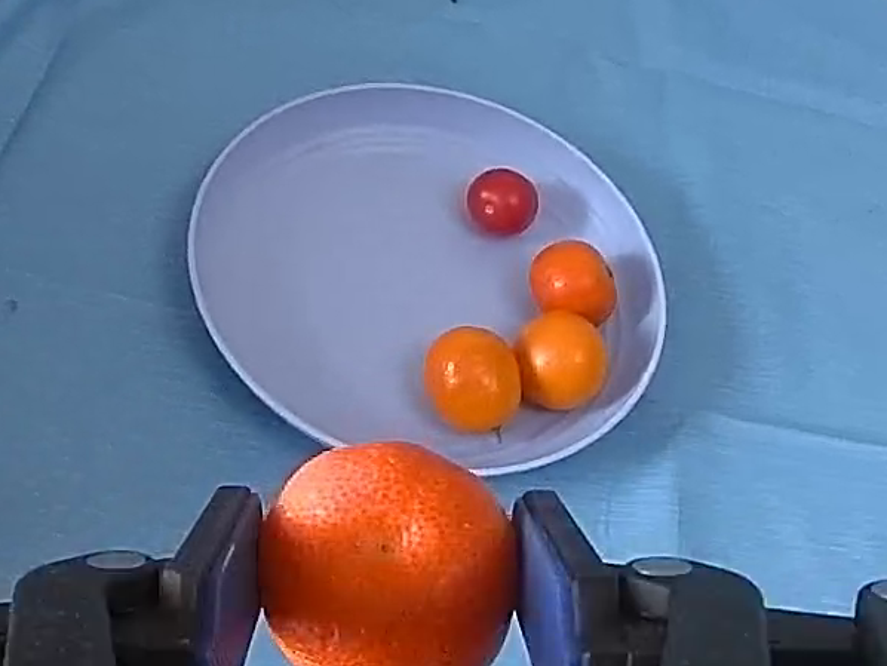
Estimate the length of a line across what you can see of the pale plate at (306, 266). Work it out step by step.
True size ≈ 19.7 cm
Edge pixels: (187, 229), (667, 321)
Apparent size = √((667 − 187)² + (321 − 229)²) = 489 px
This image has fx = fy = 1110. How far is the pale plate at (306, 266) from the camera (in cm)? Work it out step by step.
Distance from the camera = focal length × true size ÷ apparent size = 1110 × 19.7 ÷ 489 = 44.7 cm
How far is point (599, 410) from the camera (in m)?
0.42
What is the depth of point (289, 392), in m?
0.41
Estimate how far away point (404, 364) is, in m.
0.43
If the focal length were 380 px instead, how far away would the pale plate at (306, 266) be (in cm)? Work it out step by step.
Distance from the camera = focal length × true size ÷ apparent size = 380 × 19.7 ÷ 489 = 15.3 cm
